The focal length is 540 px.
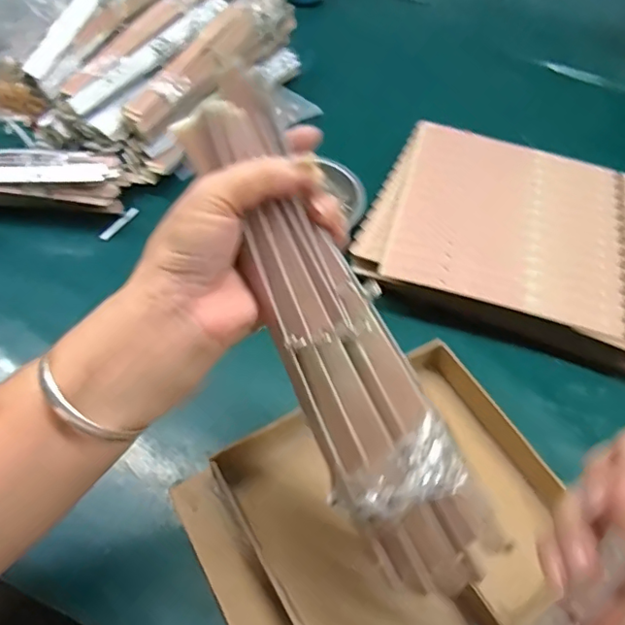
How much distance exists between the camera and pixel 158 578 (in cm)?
42.8

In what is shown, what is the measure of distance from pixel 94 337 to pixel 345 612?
9.72 inches

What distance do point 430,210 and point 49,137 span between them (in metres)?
0.417

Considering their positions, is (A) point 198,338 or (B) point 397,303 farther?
(B) point 397,303

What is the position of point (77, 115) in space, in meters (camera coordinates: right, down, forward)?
(-0.246, -0.206, 0.566)

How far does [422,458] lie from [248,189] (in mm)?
163

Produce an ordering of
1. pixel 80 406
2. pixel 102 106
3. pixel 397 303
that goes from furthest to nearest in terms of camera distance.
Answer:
pixel 102 106 > pixel 397 303 > pixel 80 406

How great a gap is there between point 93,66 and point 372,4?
0.519 metres

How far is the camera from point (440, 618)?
346mm

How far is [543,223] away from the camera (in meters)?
0.556

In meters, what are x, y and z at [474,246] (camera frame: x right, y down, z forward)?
(0.157, -0.064, 0.526)

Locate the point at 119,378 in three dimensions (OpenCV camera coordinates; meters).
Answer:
(-0.095, 0.033, 0.268)

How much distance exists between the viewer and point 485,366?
514 mm

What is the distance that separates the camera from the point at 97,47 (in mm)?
613

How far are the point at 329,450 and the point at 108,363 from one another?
0.124 metres

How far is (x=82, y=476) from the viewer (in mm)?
290

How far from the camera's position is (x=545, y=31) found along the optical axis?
0.863 meters

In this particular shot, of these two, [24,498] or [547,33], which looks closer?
[24,498]

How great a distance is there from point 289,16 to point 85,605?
2.234ft

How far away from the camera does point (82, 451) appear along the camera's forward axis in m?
0.279

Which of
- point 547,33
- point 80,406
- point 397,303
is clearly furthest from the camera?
point 547,33

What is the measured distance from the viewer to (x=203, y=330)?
0.890ft

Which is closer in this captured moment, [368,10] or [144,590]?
[144,590]
